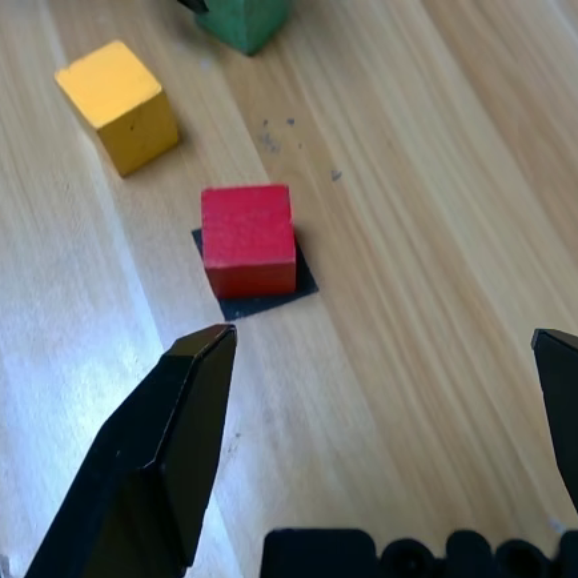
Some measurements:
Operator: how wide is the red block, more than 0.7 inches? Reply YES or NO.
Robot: YES
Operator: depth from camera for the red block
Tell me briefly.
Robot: 9.0 inches.
